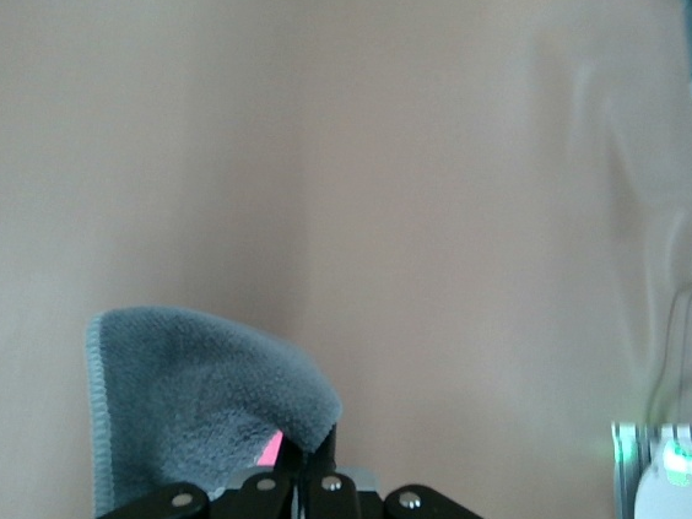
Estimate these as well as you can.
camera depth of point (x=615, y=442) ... 57.5 cm
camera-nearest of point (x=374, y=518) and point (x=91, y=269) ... Point (x=374, y=518)
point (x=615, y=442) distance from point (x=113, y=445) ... 60.0 cm
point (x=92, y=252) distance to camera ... 35.5 cm
